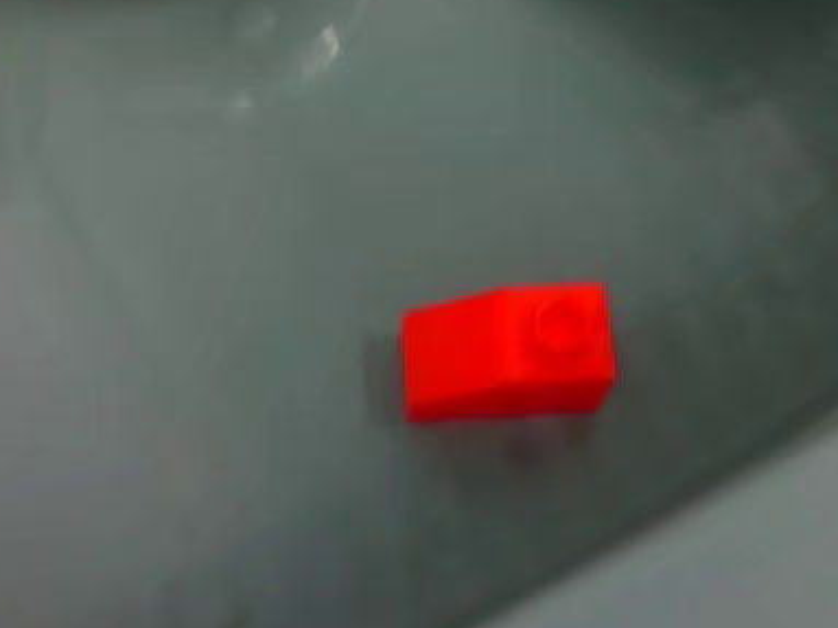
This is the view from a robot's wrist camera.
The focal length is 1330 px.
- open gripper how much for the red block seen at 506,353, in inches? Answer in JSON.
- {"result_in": 1.3}
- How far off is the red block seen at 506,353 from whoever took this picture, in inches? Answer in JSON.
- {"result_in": 7.8}
